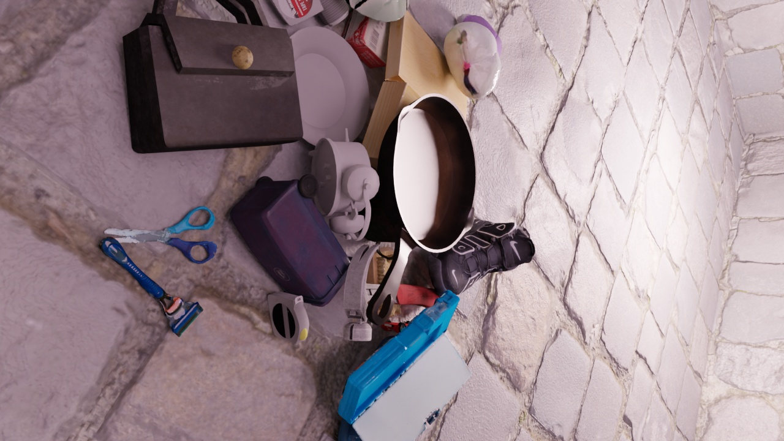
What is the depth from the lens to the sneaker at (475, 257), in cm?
98.5
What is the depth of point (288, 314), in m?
0.730
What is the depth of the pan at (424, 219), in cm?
79.7
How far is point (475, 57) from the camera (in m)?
0.954
